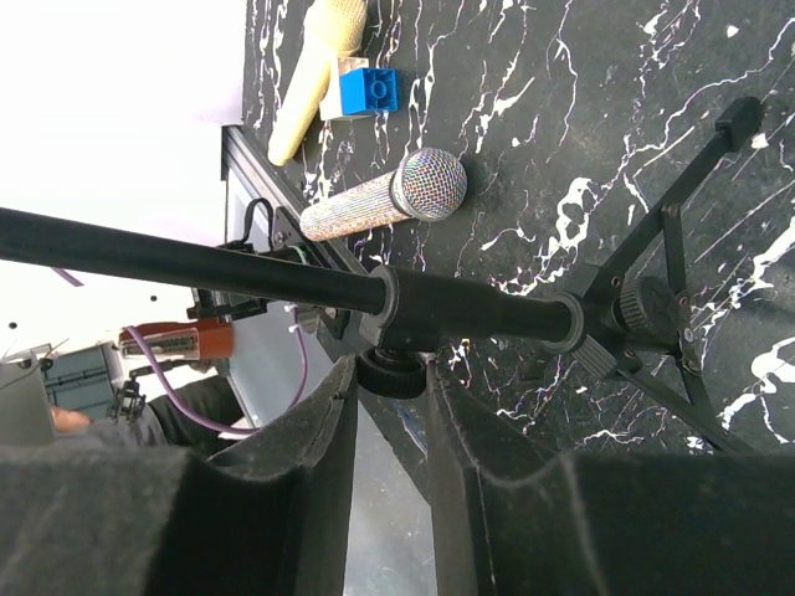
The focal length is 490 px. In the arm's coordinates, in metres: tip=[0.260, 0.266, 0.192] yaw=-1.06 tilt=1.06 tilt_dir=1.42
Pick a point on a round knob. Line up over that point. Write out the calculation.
Round knob: pixel (391, 375)
Going straight down, the gripper lands at: (393, 367)
Offset right in the picture ≈ 0.006 m
Offset up in the picture ≈ 0.000 m
Picture right, in the arm's axes = (cos(yaw), sin(yaw)) = (cos(-1.06), sin(-1.06)) = (0.489, -0.872)
Picture up, in the arm's axes = (-sin(yaw), cos(yaw)) = (0.872, 0.489)
Move = offset right × picture right + offset up × picture up = 0.006 × (0.489, -0.872) + 0.000 × (0.872, 0.489) = (0.003, -0.005) m
Goal = tip + move = (0.260, 0.266) + (0.003, -0.005) = (0.263, 0.261) m
Length of the move = √(0.003² + (-0.005)²) = 0.006 m
Lined up already (within 0.02 m)? 0.006 < 0.02, so yes
